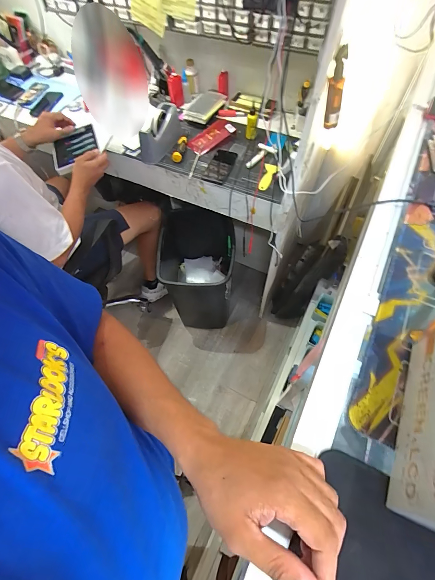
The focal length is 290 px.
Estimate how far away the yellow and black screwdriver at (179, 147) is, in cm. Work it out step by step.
Opposite edges: (184, 135), (175, 163)
Actual size across the view: about 9.8 cm
Size in pixels = sqrt((184 - 175)^2 + (163 - 135)^2) = 29 px
Depth = focal length * actual size / size in pixels = 290 * 9.8 / 29 = 98.0 cm
